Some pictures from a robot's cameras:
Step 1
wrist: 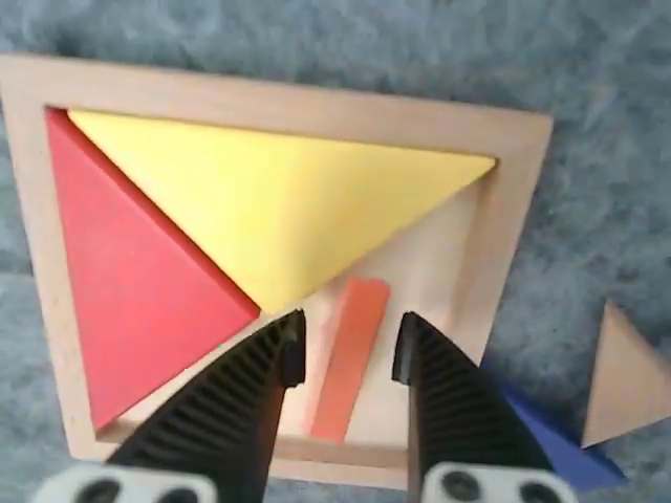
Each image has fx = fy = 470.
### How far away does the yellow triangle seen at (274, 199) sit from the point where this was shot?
~4.5 inches

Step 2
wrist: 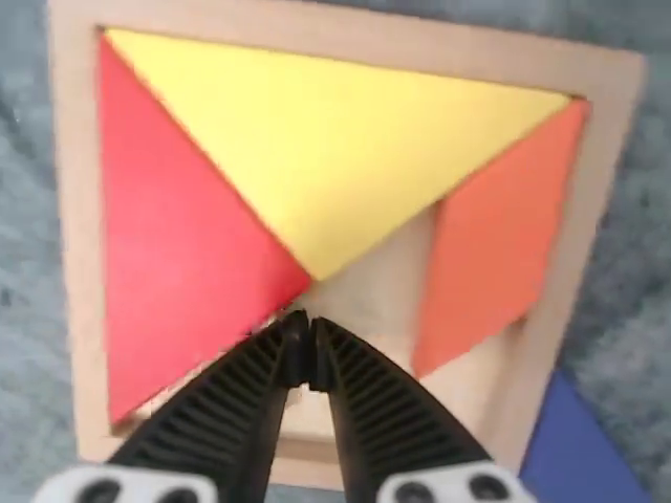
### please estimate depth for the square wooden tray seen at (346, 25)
~3.8 inches

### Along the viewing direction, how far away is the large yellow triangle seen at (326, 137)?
~4.0 inches

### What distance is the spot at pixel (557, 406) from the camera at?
~4.9 inches

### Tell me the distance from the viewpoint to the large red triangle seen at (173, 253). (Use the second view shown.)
~4.4 inches

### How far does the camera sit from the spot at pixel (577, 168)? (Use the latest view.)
~4.2 inches

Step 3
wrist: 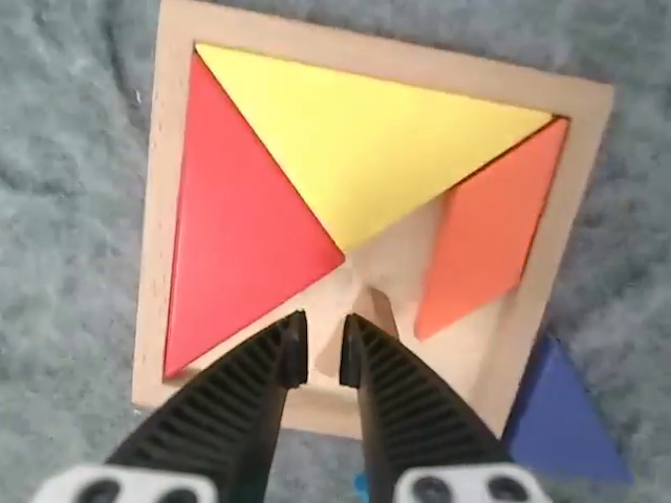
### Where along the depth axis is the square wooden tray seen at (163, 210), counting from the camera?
~5.5 inches

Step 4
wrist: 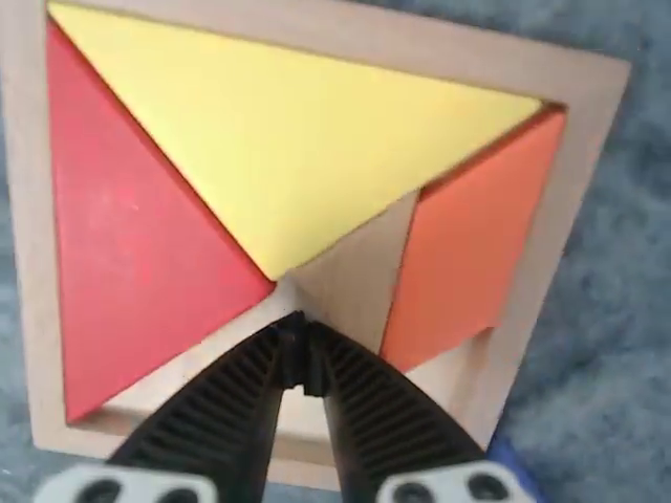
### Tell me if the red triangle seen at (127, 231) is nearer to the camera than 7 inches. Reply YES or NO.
YES

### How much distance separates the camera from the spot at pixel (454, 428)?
~3.5 inches

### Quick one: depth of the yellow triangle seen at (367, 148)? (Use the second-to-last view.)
~5.1 inches

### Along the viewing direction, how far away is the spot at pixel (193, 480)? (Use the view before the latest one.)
~2.8 inches

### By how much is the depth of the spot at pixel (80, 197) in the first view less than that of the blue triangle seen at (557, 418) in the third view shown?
1.6 inches

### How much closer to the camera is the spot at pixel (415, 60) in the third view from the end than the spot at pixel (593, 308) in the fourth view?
0.9 inches

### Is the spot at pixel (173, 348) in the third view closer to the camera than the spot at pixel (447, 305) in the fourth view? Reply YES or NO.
NO

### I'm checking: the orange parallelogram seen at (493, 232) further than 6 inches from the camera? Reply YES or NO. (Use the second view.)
NO

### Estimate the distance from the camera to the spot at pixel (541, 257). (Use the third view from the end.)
~4.4 inches

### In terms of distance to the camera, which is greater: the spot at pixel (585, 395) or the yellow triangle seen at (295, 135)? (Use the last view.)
the spot at pixel (585, 395)

